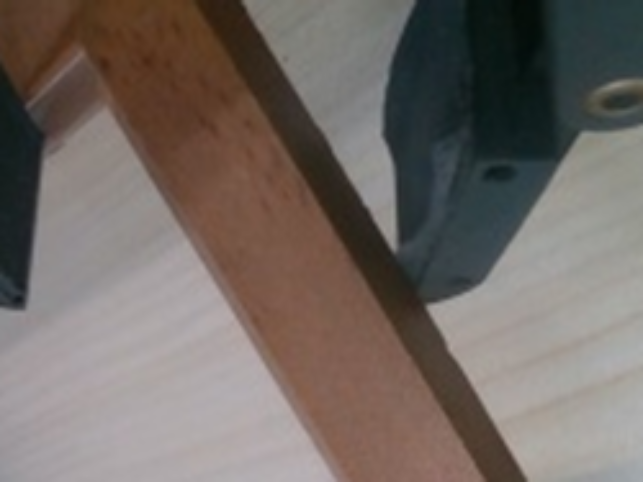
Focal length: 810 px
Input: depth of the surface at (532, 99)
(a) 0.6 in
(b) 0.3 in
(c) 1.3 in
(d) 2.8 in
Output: (d) 2.8 in
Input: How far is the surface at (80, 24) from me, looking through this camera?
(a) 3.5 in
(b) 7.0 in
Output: (a) 3.5 in
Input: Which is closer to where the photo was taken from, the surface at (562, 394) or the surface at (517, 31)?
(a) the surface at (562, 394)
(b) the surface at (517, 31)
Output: (b) the surface at (517, 31)
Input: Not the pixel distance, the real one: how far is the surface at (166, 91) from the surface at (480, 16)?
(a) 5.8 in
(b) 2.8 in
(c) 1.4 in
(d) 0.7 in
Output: (c) 1.4 in
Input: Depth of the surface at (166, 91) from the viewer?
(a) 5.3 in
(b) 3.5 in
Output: (b) 3.5 in
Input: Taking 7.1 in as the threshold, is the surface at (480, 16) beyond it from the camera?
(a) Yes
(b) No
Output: (b) No
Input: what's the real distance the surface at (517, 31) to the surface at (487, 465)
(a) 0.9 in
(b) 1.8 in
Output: (b) 1.8 in
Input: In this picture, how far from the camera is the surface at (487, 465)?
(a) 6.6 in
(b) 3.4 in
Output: (b) 3.4 in
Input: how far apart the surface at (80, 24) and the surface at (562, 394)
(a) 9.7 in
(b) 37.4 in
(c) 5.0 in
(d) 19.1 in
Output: (c) 5.0 in
